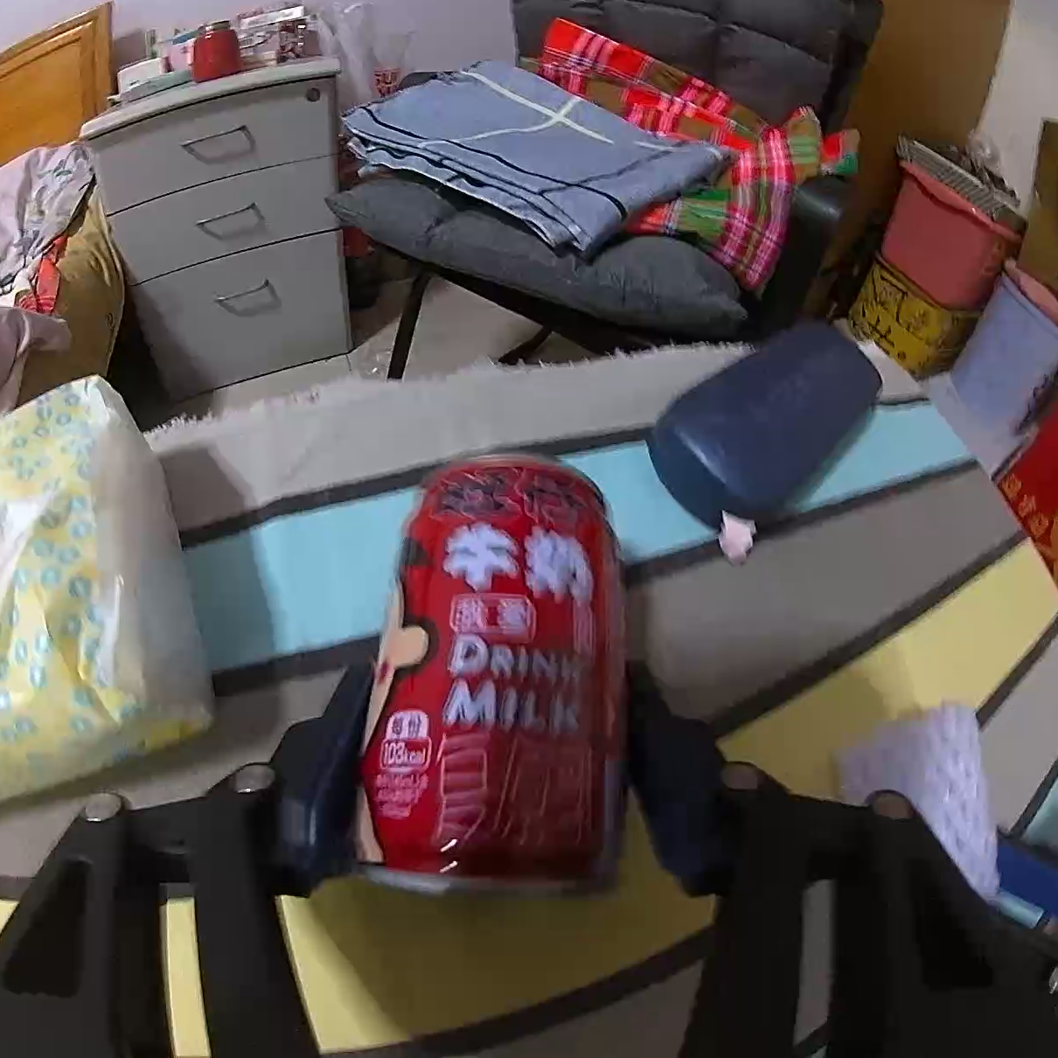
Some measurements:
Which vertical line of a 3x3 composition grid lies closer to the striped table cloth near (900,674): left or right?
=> Right.
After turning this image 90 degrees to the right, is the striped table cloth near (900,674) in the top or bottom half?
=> Bottom.
